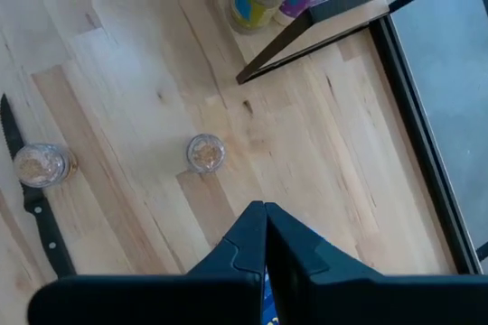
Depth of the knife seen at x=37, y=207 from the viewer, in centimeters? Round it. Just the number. 30
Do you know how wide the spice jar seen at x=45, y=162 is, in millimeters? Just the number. 38
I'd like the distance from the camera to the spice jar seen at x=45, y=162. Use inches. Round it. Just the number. 10
